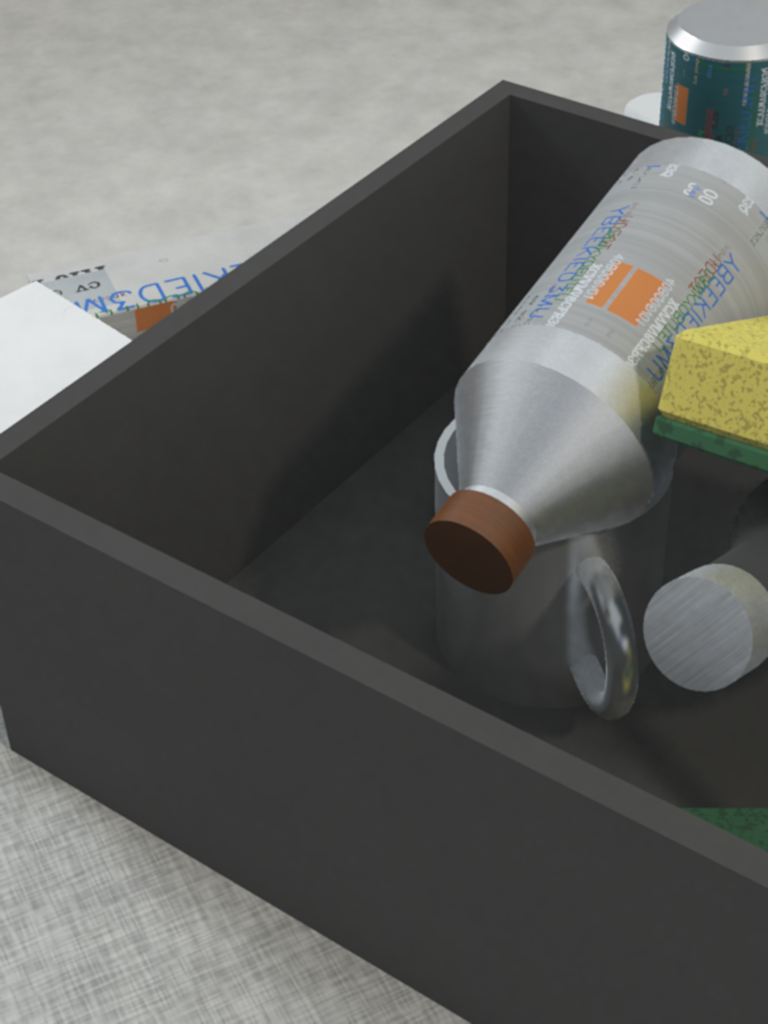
**Question:** What's the as-the-crow-flies distance from the bottle located at column 599, row 360 to the surface at column 630, row 71?
**Answer:** 224.8 cm

**Question:** What's the as-the-crow-flies distance from the surface at column 126, row 546 to the surface at column 242, row 750?
**Answer:** 6.7 cm

**Question:** What's the as-the-crow-flies distance from the surface at column 532, row 15 to the surface at column 518, row 66?
**Answer:** 18.0 cm

